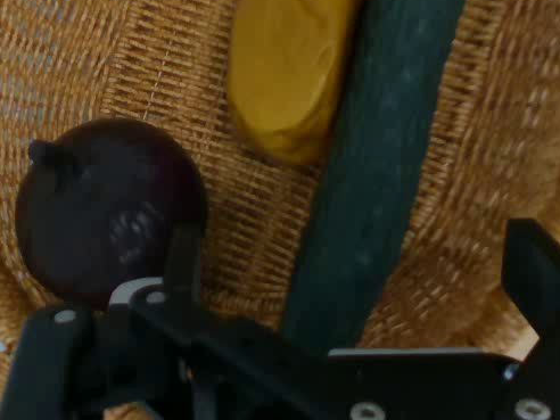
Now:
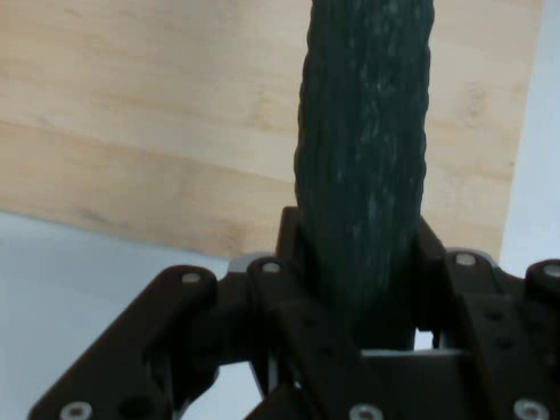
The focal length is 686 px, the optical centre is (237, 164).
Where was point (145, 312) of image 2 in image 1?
on the gripper
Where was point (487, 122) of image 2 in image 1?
out of view
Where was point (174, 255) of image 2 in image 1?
out of view
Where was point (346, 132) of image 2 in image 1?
moved
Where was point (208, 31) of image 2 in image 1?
out of view
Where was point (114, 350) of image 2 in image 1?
on the gripper
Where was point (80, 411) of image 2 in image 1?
on the gripper
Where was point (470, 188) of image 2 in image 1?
out of view
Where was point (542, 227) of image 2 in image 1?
out of view
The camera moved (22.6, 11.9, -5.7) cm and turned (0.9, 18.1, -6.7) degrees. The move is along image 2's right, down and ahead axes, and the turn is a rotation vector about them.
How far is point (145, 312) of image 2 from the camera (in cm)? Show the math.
Same point in image 1: it moves with the camera, so can't triangulate
Depth: about 13.2 cm
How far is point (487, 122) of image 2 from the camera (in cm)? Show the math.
Same point in image 1: out of view, so can't triangulate
Depth: about 36.1 cm
